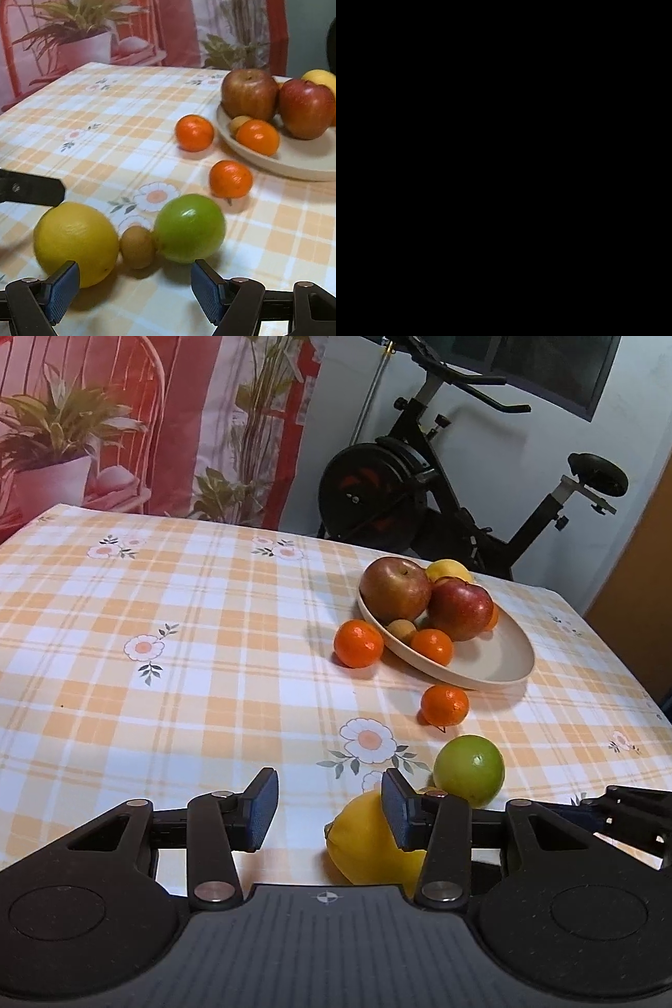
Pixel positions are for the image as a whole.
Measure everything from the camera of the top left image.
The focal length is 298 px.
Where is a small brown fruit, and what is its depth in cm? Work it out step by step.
Pixel: (137, 247)
Edge pixels: (131, 226), (144, 268)
Size in pixels = sqrt((144 - 131)^2 + (268 - 226)^2) = 44 px
Physical size: about 3.0 cm
Depth = focal length * physical size / size in pixels = 298 * 3.0 / 44 = 20.3 cm
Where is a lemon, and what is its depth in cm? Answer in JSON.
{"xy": [76, 240], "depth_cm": 15.8}
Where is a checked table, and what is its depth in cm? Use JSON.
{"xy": [329, 256], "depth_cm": 17.3}
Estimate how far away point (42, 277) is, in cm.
21.5
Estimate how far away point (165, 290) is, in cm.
18.8
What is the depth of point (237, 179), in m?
0.217
